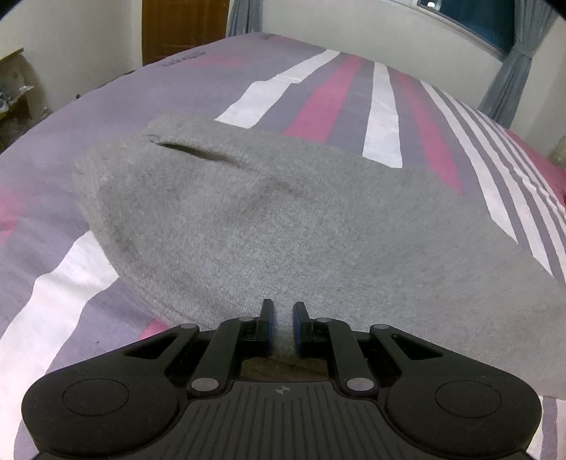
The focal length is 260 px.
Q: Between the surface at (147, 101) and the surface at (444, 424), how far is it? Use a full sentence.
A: As the crow flies, the surface at (444, 424) to the surface at (147, 101) is 461mm.
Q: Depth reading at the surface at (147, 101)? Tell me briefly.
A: The surface at (147, 101) appears at a camera distance of 326mm.
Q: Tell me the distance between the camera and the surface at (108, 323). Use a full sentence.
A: The surface at (108, 323) has a depth from the camera of 132mm.
